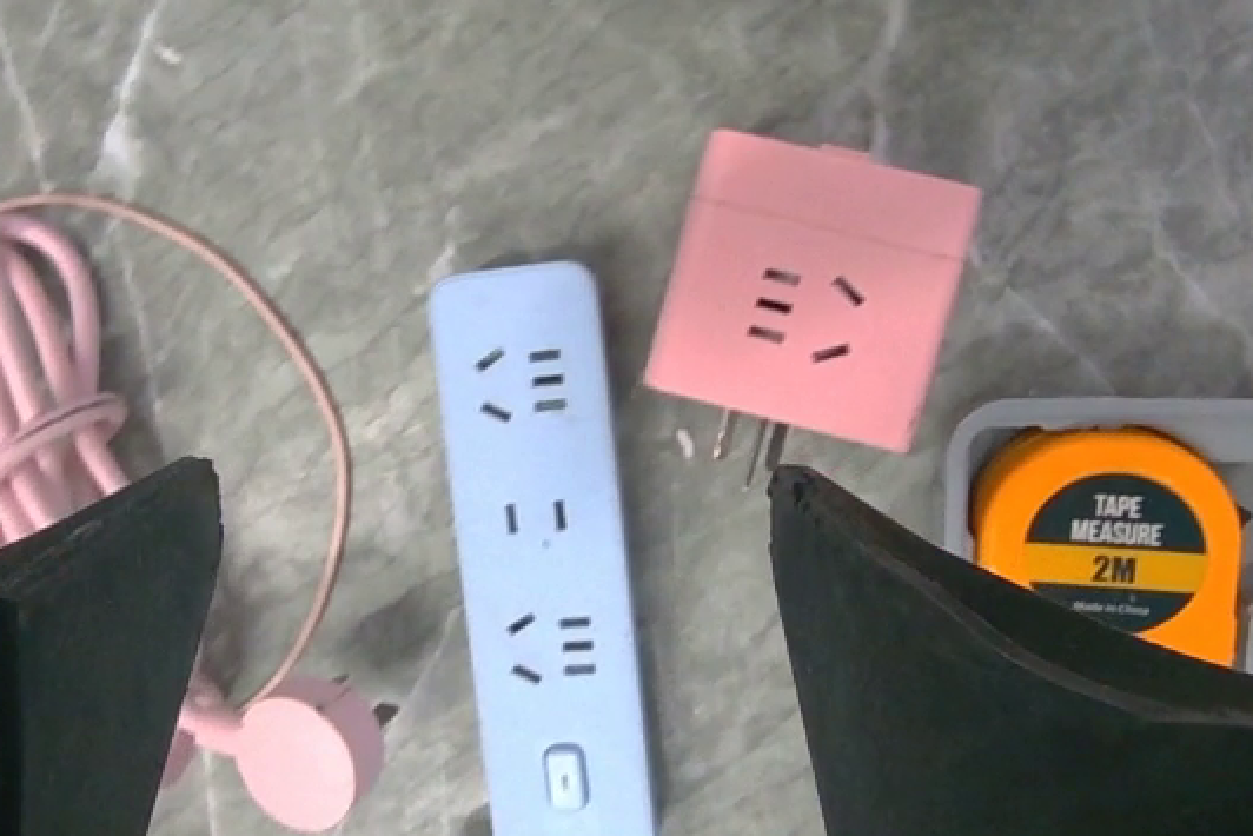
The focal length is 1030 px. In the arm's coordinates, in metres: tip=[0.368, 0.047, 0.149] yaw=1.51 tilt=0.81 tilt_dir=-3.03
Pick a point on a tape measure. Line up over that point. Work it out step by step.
Tape measure: pixel (1103, 509)
Where the gripper would land: (591, 394)
Error right in the picture ≈ 0.123 m
Error up in the picture ≈ -0.027 m
Picture right, in the arm's axes = (cos(yaw), sin(yaw)) = (cos(1.51), sin(1.51)) = (0.061, 0.998)
Picture up, in the arm's axes = (-sin(yaw), cos(yaw)) = (-0.998, 0.061)
Move = error right × picture right + error up × picture up = 0.123 × (0.061, 0.998) + (-0.027) × (-0.998, 0.061) = (0.034, 0.121) m
Goal = tip + move = (0.368, 0.047) + (0.034, 0.121) = (0.402, 0.168) m
Length of the move = √(0.034² + 0.121²) = 0.126 m
Lined up before moving (within 0.02 m)? 0.126 ≥ 0.02, so no
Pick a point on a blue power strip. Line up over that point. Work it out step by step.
Blue power strip: pixel (514, 316)
Where the gripper would land: (591, 394)
Error right in the picture ≈ -0.020 m
Error up in the picture ≈ 0.020 m
Picture right, in the arm's axes = (cos(yaw), sin(yaw)) = (cos(1.51), sin(1.51)) = (0.061, 0.998)
Picture up, in the arm's axes = (-sin(yaw), cos(yaw)) = (-0.998, 0.061)
Move = error right × picture right + error up × picture up = -0.020 × (0.061, 0.998) + 0.020 × (-0.998, 0.061) = (-0.021, -0.019) m
Goal = tip + move = (0.368, 0.047) + (-0.021, -0.019) = (0.347, 0.028) m
Length of the move = √((-0.021)² + (-0.019)²) = 0.028 m
Lined up before moving (within 0.02 m)? 0.028 ≥ 0.02, so no
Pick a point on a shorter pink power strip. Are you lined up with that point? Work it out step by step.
Shorter pink power strip: pixel (825, 234)
Where the gripper would land: (591, 394)
Error right in the picture ≈ 0.054 m
Error up in the picture ≈ 0.038 m
Picture right, in the arm's axes = (cos(yaw), sin(yaw)) = (cos(1.51), sin(1.51)) = (0.061, 0.998)
Picture up, in the arm's axes = (-sin(yaw), cos(yaw)) = (-0.998, 0.061)
Move = error right × picture right + error up × picture up = 0.054 × (0.061, 0.998) + 0.038 × (-0.998, 0.061) = (-0.035, 0.056) m
Goal = tip + move = (0.368, 0.047) + (-0.035, 0.056) = (0.333, 0.103) m
Length of the move = √((-0.035)² + 0.056²) = 0.066 m
Lined up (within 0.02 m)? 0.066 ≥ 0.02, so no
